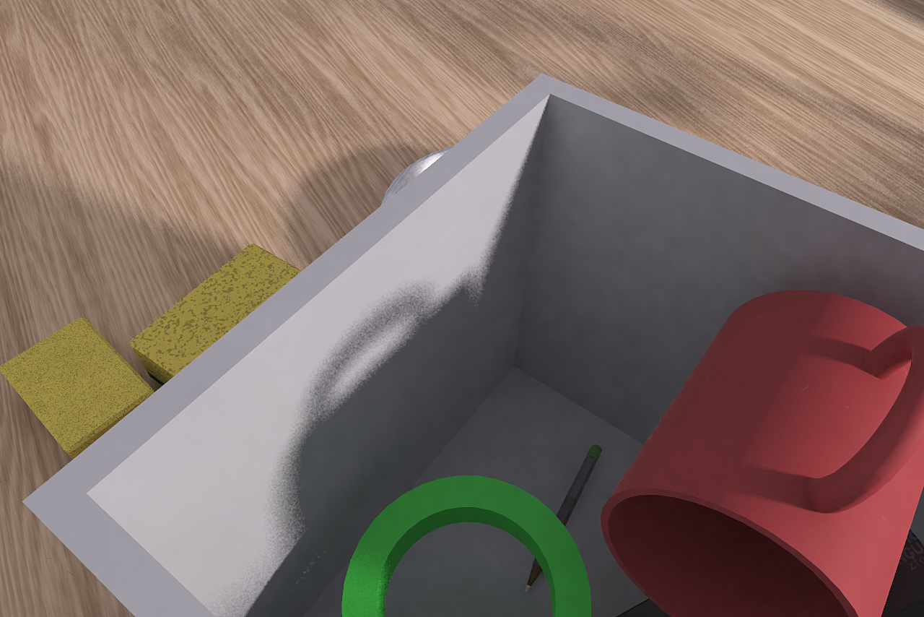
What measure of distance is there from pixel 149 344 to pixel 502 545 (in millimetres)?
255

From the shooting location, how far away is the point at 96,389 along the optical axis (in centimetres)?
42.0

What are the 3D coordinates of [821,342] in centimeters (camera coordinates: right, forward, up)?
(12.4, 23.4, -1.2)

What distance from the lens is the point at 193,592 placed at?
10.13 inches

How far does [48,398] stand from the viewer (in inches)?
16.36

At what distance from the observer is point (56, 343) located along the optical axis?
1.448 ft

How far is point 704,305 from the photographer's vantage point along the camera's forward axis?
1.079ft

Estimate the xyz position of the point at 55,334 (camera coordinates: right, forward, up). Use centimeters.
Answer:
(-26.7, 44.6, -1.7)

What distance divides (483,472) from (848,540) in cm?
25.3

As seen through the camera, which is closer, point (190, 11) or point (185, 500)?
point (185, 500)

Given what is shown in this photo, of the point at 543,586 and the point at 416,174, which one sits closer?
the point at 543,586

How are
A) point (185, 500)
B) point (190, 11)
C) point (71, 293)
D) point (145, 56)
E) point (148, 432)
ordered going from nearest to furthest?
point (148, 432) < point (185, 500) < point (71, 293) < point (145, 56) < point (190, 11)

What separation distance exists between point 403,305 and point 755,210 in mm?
150

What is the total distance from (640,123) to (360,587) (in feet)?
0.76

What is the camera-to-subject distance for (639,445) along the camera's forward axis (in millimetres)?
436

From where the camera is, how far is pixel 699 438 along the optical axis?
217 mm

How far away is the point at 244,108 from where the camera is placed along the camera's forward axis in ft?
2.17
